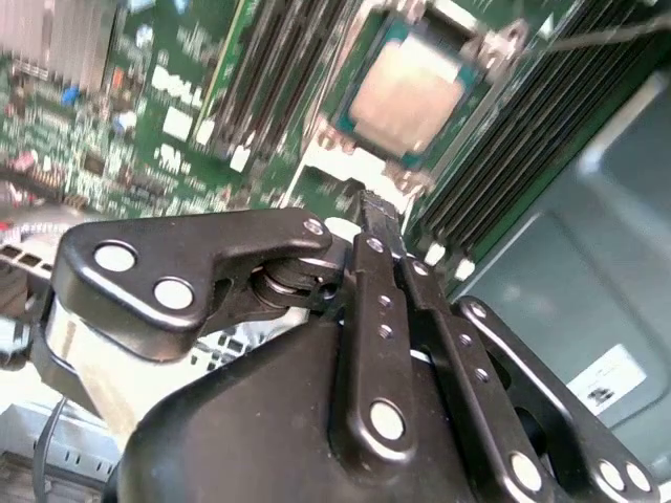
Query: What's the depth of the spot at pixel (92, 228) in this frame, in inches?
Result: 2.8
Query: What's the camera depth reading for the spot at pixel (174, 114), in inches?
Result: 8.3
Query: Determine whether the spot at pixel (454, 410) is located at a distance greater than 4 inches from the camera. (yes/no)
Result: no
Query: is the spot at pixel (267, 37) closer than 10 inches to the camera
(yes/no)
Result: yes
